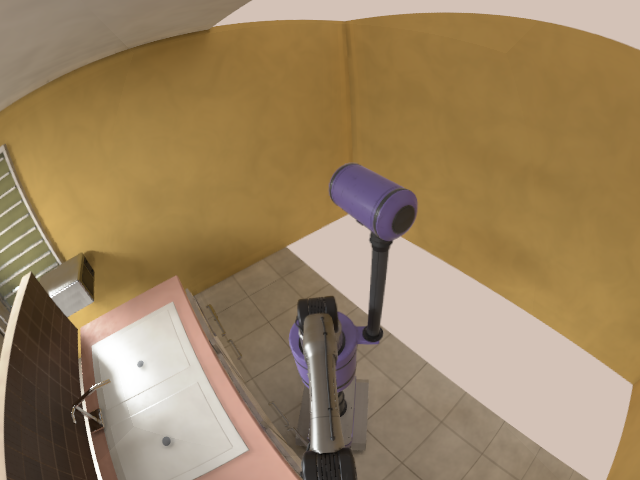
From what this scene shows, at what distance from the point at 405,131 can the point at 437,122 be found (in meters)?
0.433

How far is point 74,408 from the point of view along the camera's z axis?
796mm

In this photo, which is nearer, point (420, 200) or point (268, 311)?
point (268, 311)

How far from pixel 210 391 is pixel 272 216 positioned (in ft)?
7.642

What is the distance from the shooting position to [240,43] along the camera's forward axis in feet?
6.715

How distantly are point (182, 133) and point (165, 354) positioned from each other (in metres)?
1.857

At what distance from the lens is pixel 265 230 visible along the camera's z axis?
3.271 meters

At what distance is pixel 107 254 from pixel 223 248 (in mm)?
1306

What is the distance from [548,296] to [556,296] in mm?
92

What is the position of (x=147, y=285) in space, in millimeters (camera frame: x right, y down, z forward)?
(-1857, 490, 2544)

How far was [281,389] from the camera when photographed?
2.062 meters

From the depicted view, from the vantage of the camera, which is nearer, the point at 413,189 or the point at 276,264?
the point at 413,189

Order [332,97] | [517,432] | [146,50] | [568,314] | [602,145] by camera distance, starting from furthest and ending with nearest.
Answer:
1. [332,97]
2. [568,314]
3. [146,50]
4. [517,432]
5. [602,145]

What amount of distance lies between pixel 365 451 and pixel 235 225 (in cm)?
254.1

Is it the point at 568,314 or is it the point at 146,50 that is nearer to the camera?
the point at 146,50

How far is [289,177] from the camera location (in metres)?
3.144

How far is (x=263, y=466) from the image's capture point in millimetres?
869

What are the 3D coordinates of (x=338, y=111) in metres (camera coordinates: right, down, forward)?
(0.227, -1.575, 3.128)

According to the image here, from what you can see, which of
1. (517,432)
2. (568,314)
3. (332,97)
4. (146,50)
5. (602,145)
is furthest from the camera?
(332,97)

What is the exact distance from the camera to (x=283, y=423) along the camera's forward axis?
1.816 metres

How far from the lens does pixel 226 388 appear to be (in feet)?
3.877

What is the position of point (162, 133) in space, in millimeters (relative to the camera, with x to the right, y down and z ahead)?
(-1389, -939, 2034)

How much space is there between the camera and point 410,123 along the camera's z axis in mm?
2641
